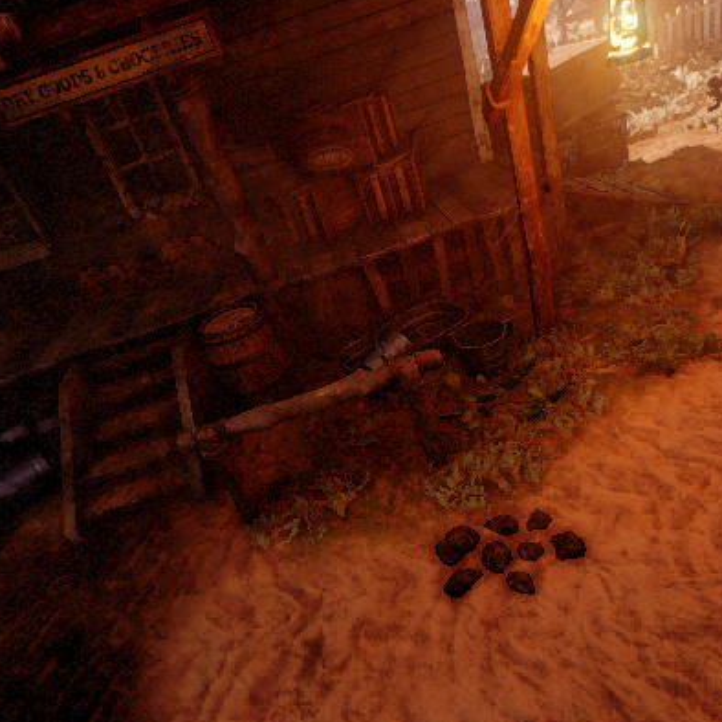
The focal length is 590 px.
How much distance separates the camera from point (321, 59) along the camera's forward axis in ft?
22.8

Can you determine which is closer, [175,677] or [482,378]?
[175,677]

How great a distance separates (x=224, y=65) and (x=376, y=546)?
5639 mm

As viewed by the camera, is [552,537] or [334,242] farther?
[334,242]

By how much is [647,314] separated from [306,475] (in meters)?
3.45

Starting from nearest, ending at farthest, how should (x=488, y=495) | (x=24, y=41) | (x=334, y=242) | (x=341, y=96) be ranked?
(x=488, y=495), (x=24, y=41), (x=334, y=242), (x=341, y=96)

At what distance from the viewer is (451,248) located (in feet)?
20.5

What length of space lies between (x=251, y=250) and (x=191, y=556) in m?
3.00

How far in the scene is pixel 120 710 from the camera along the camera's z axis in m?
3.50

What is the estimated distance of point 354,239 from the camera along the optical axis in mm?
6515

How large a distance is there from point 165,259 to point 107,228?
3.05 feet

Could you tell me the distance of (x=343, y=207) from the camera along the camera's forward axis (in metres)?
6.79

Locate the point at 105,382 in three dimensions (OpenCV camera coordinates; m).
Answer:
(-2.73, 0.24, 6.38)

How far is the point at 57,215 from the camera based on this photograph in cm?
735

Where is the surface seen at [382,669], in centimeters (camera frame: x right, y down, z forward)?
(12, 174, 319)

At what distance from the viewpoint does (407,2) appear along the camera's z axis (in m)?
6.79

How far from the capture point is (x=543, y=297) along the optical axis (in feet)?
17.6

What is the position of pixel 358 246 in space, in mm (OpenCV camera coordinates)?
(-19, -1190, 6270)

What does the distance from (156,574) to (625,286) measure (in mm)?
4988

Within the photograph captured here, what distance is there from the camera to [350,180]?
6.89 metres

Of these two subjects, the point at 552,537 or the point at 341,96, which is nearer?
the point at 552,537

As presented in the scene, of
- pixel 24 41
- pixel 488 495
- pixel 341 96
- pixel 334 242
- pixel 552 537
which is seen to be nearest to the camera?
pixel 552 537

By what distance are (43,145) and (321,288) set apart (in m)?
3.72
